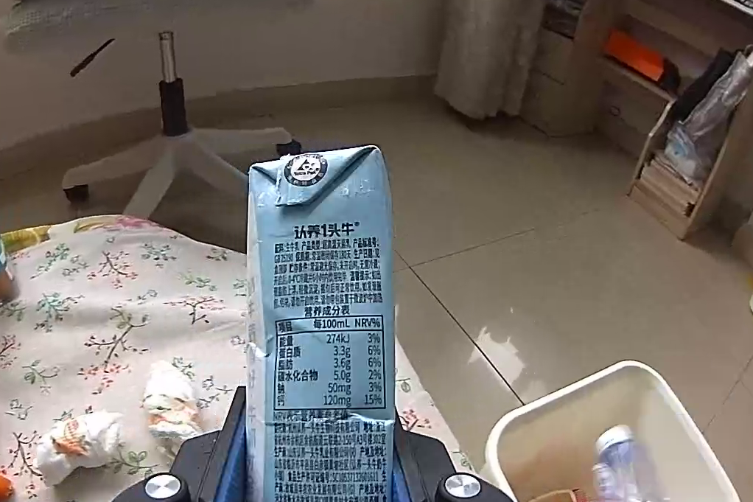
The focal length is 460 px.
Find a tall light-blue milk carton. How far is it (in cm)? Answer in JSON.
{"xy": [323, 318], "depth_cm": 9.7}
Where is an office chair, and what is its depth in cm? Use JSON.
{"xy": [175, 97], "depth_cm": 81.1}
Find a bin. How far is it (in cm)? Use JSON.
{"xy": [566, 392], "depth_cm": 33.7}
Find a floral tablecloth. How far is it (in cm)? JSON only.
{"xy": [102, 289], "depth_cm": 40.2}
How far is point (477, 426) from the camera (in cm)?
61.0
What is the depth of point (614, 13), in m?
1.089
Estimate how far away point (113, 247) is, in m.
0.447
